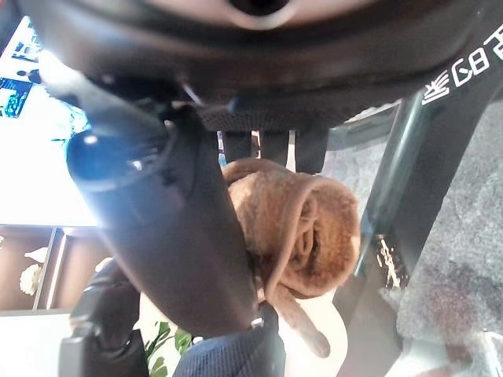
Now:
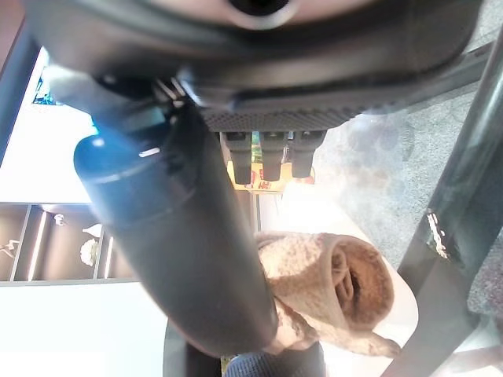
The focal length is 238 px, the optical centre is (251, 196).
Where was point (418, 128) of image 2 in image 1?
[361, 165]
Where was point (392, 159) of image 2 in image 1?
hidden
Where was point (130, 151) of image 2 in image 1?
moved
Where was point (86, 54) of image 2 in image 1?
on the gripper
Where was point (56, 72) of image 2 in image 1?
on the gripper
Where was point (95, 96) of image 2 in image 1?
on the gripper
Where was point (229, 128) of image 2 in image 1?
on the gripper
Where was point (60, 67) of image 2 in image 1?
on the gripper
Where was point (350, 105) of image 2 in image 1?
on the gripper
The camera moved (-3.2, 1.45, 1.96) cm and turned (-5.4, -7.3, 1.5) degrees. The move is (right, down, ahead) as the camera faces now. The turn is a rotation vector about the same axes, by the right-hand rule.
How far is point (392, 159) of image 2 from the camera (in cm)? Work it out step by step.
Same point in image 1: hidden, so can't triangulate
Depth ~ 75.7 cm
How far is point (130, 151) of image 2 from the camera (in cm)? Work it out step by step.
Same point in image 1: it moved, so can't triangulate
Depth ~ 5.5 cm
